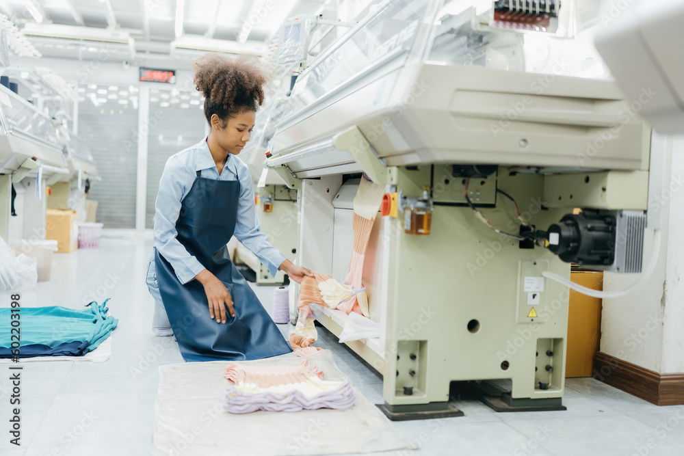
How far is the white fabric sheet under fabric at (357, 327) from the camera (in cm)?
217.0
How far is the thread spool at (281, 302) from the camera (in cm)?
327.3
